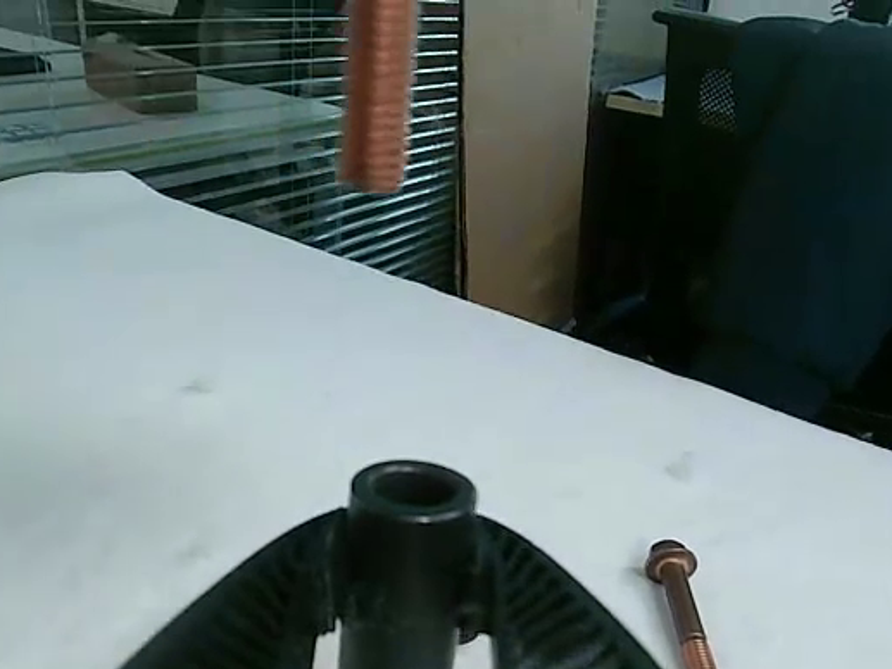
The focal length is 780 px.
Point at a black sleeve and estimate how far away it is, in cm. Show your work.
Pixel: (409, 578)
Edges: (337, 590), (480, 586)
Apparent size = sqrt((480 - 337)^2 + (590 - 586)^2) = 143 px
Actual size: about 2.1 cm
Depth = focal length * actual size / apparent size = 780 * 2.1 / 143 = 11.5 cm
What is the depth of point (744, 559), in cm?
32.7
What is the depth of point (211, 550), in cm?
30.9
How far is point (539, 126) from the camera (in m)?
1.367
